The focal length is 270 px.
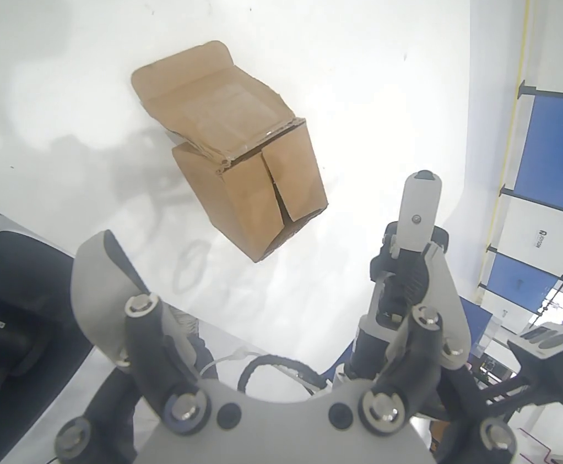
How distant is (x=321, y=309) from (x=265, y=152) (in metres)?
0.36

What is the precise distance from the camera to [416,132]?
425 mm

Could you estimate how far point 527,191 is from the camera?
3101 millimetres

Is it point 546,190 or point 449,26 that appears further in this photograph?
point 546,190

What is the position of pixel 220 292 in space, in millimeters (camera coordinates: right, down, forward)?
(-70, 70, 306)

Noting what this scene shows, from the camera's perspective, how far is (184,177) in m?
0.23

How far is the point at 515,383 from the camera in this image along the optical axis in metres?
0.15

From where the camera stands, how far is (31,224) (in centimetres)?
17.6

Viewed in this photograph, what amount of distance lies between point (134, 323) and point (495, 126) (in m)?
3.40

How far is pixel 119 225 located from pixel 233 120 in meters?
0.12

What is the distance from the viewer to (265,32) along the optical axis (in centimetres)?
21.8

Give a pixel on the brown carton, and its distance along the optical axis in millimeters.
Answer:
[244,186], 173 millimeters

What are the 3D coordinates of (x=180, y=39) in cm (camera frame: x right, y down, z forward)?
(-7.2, -13.7, 18.5)

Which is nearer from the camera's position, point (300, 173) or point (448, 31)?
point (300, 173)

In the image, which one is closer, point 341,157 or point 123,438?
point 123,438

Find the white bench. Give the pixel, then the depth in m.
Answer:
(332, 27), 0.253 m

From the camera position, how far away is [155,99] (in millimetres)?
186

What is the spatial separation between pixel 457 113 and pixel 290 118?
47.8cm

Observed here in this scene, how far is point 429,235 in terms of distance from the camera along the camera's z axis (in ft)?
0.49
